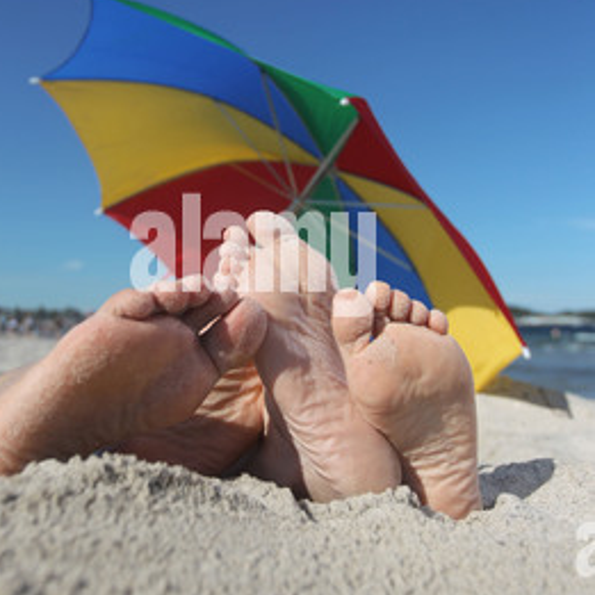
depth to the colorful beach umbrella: 2.19m
